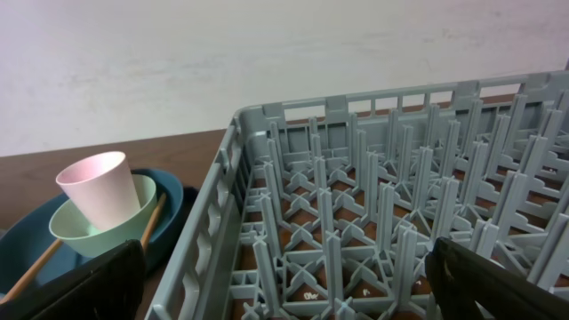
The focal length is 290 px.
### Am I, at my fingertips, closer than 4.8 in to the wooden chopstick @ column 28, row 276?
No

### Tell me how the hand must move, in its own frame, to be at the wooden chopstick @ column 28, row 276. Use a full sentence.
It's 9 in left, 5 in down and 5 in forward in the gripper's frame.

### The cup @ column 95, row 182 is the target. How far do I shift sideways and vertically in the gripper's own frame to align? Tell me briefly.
Shift 8 in left and 3 in down.

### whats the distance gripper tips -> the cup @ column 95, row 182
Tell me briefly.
12 in in a straight line.

